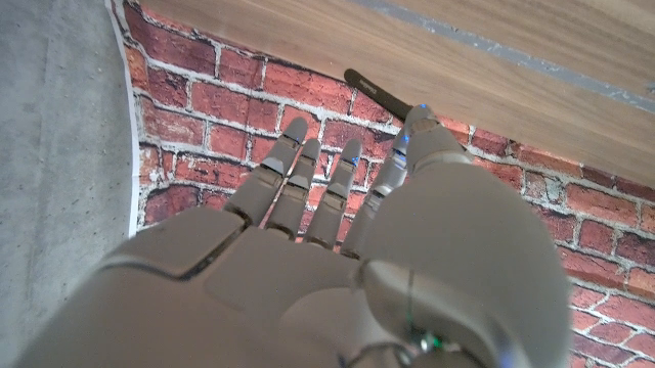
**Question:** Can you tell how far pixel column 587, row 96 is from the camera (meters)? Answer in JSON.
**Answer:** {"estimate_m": 0.260}

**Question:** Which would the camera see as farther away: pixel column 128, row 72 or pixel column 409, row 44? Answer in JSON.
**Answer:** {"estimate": "pixel column 128, row 72"}

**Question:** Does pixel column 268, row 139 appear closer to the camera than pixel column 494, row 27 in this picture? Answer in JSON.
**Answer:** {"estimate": false}

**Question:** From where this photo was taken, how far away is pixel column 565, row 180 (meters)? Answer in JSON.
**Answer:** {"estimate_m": 0.519}

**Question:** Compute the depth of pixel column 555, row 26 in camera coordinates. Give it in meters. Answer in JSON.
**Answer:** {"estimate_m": 0.180}

